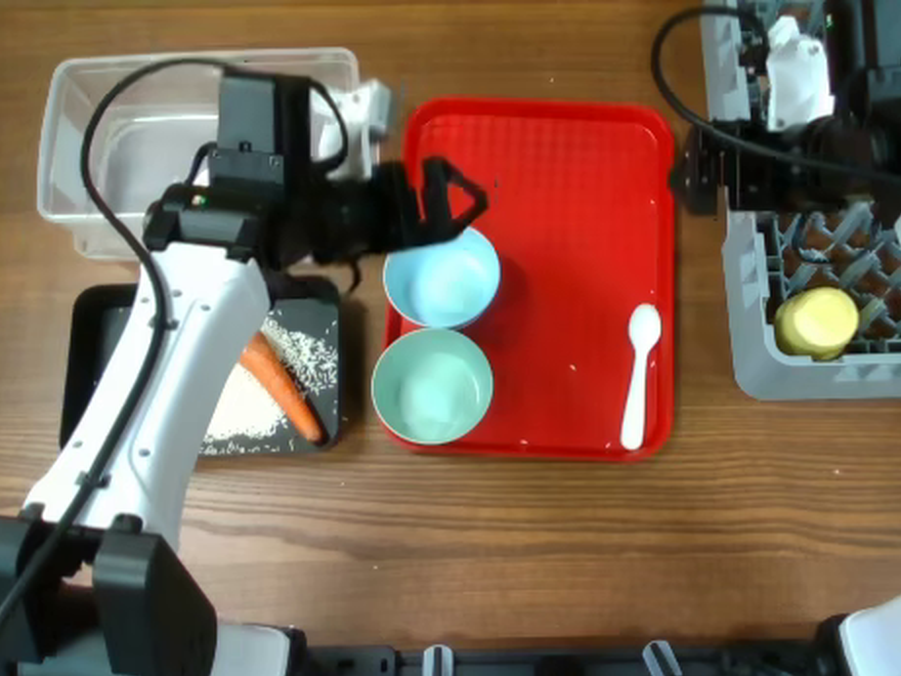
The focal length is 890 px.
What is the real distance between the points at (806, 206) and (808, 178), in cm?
5.9
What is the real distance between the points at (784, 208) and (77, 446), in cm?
48.8
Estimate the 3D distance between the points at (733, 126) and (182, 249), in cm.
38.0
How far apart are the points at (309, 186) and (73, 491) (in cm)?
28.6
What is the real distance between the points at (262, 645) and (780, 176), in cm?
49.8
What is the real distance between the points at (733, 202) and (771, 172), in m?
0.03
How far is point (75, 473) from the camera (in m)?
0.43
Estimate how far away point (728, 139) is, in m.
0.64
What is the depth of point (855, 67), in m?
0.55
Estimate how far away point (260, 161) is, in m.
0.58
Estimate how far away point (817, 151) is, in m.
0.59
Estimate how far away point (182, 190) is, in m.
0.55
